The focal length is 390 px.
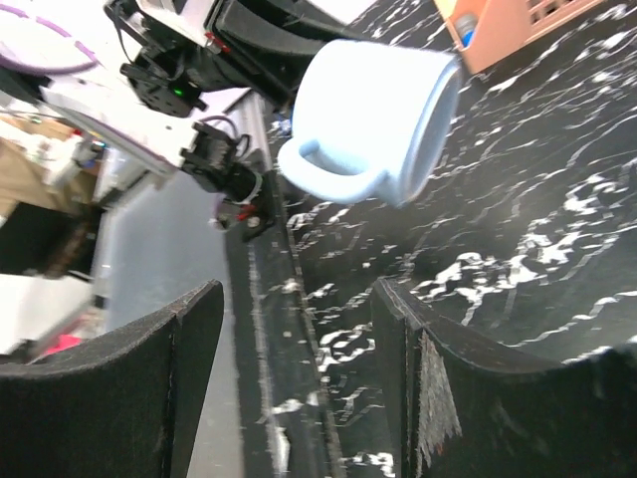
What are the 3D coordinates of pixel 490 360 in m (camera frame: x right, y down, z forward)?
(0.031, 0.021, 0.070)

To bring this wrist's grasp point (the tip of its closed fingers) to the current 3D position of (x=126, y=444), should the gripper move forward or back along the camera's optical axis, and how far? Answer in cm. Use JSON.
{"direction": "back", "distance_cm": 7.5}

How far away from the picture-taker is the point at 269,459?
44.4 cm

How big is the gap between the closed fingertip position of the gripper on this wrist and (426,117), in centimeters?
13.5

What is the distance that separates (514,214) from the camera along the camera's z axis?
15.63 inches

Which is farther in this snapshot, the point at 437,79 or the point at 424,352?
the point at 437,79

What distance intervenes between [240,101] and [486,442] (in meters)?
0.920

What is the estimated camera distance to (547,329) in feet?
1.101

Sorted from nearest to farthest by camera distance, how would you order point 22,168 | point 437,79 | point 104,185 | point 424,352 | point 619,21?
point 424,352 → point 437,79 → point 619,21 → point 104,185 → point 22,168

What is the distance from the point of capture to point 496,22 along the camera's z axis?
453mm

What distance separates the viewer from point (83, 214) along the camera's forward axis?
58.27 inches

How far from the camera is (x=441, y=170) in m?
0.475

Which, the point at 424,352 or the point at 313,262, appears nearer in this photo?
the point at 424,352

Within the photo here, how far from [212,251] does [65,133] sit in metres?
1.113

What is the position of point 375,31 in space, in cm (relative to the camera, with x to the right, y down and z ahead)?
(10.0, -37.4, 68.9)

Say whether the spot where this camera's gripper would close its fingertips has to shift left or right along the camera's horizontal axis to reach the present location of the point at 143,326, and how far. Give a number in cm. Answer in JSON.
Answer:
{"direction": "left", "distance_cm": 3.5}

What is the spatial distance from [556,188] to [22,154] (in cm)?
166.1

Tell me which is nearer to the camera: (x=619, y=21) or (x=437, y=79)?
(x=437, y=79)

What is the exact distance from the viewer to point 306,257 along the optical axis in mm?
549

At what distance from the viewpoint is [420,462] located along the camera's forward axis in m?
0.096

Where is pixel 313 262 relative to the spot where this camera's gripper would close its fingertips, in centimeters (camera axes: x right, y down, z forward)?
(0.0, 1.0, 38.7)

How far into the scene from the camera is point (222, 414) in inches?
20.27

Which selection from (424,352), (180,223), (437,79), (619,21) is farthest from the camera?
(180,223)

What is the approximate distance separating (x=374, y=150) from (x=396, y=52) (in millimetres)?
63

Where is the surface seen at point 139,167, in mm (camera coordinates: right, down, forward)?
(-484, -202, 1052)

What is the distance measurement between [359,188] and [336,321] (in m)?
0.275

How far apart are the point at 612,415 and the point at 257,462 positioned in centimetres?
48.5
